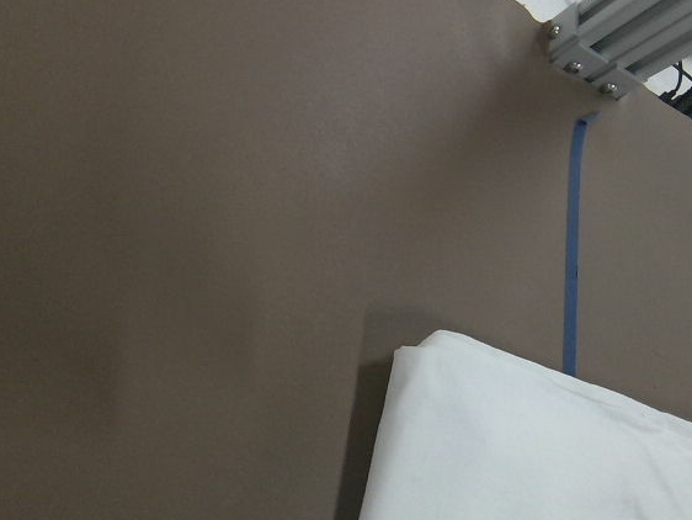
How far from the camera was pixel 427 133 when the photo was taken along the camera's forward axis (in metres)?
0.31

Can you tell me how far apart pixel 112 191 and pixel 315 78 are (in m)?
0.12

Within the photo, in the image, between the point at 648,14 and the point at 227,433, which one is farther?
the point at 648,14

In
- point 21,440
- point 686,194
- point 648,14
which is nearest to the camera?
point 21,440

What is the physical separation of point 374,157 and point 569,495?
0.20m

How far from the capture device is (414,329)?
0.28 metres

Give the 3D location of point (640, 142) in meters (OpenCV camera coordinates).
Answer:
(0.205, -0.082, 0.398)

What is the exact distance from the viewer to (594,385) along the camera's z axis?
0.32m

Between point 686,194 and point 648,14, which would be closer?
point 648,14

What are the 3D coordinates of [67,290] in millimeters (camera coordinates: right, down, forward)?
(-101, 11, 208)

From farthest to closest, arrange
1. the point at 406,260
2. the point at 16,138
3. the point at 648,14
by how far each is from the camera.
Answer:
the point at 648,14 > the point at 406,260 > the point at 16,138

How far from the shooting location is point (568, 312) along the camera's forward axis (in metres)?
0.33

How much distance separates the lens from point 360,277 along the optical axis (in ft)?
0.88

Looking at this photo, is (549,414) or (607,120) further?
(607,120)

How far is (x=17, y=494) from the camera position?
0.613ft

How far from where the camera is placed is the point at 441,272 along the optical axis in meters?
0.29

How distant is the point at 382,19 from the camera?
31.2 centimetres

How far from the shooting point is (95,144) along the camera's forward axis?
8.87 inches

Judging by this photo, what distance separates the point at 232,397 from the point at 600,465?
0.677 feet

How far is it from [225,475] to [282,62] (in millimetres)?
186

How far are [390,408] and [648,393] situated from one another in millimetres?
184

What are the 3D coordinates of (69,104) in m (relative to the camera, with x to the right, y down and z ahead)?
(-0.108, -0.061, 0.224)

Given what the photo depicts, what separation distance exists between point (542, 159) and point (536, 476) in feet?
0.59
